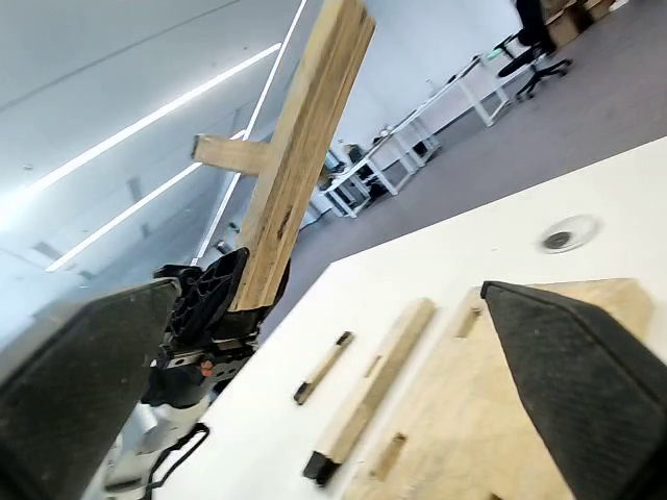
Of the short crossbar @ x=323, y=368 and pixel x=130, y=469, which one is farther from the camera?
short crossbar @ x=323, y=368
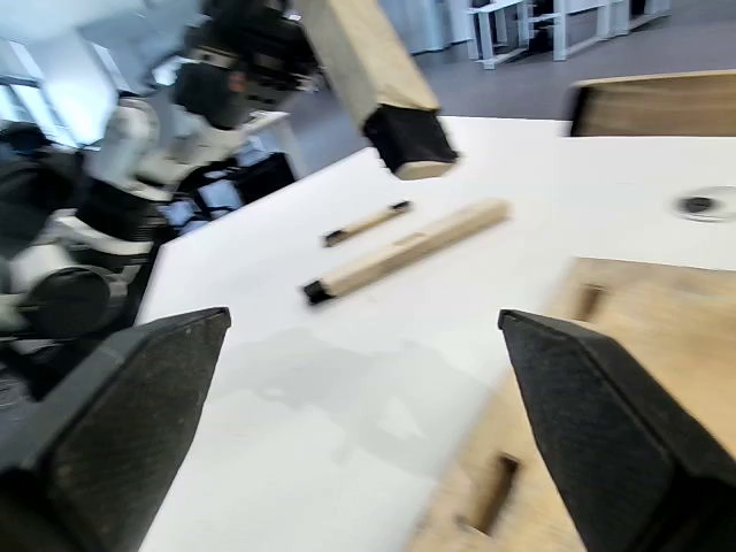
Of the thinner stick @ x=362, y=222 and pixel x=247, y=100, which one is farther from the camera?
thinner stick @ x=362, y=222
